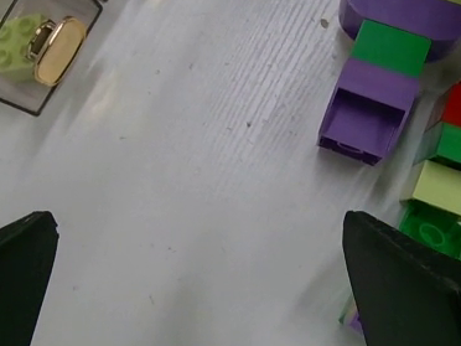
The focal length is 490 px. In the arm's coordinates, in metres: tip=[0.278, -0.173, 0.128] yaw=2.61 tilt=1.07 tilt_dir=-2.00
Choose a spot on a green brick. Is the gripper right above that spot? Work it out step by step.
Green brick: at (382, 45)
Where the gripper would land: (246, 234)
Gap right in the image ≈ 0.070 m
Gap up in the image ≈ 0.082 m
Image right, in the arm's axes = (cos(yaw), sin(yaw)) = (cos(2.61), sin(2.61)) = (-0.862, 0.507)
Image up, in the arm's axes = (-sin(yaw), cos(yaw)) = (-0.507, -0.862)
Move = gap right * image right + gap up * image up = 0.070 * (-0.862, 0.507) + 0.082 * (-0.507, -0.862) = (-0.102, -0.035) m
Goal = tip + move = (0.278, -0.173) + (-0.102, -0.035) = (0.176, -0.208) m
Distance to move = sqrt((-0.102)^2 + (-0.035)^2) = 0.108 m
Lined up (within 0.02 m)? 0.108 >= 0.02, so no
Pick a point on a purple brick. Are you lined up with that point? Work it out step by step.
Purple brick: at (390, 4)
Where the gripper would land: (246, 234)
Gap right in the image ≈ 0.075 m
Gap up in the image ≈ 0.100 m
Image right, in the arm's axes = (cos(yaw), sin(yaw)) = (cos(2.61), sin(2.61)) = (-0.862, 0.507)
Image up, in the arm's axes = (-sin(yaw), cos(yaw)) = (-0.507, -0.862)
Move = gap right * image right + gap up * image up = 0.075 * (-0.862, 0.507) + 0.100 * (-0.507, -0.862) = (-0.115, -0.048) m
Goal = tip + move = (0.278, -0.173) + (-0.115, -0.048) = (0.163, -0.221) m
Distance to move = sqrt((-0.115)^2 + (-0.048)^2) = 0.125 m
Lined up (within 0.02 m)? 0.125 >= 0.02, so no
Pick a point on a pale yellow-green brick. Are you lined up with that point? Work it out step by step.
Pale yellow-green brick: at (435, 184)
Where the gripper would land: (246, 234)
Gap right in the image ≈ 0.091 m
Gap up in the image ≈ 0.020 m
Image right, in the arm's axes = (cos(yaw), sin(yaw)) = (cos(2.61), sin(2.61)) = (-0.862, 0.507)
Image up, in the arm's axes = (-sin(yaw), cos(yaw)) = (-0.507, -0.862)
Move = gap right * image right + gap up * image up = 0.091 * (-0.862, 0.507) + 0.020 * (-0.507, -0.862) = (-0.089, 0.029) m
Goal = tip + move = (0.278, -0.173) + (-0.089, 0.029) = (0.189, -0.144) m
Distance to move = sqrt((-0.089)^2 + 0.029^2) = 0.094 m
Lined up (within 0.02 m)? 0.094 >= 0.02, so no
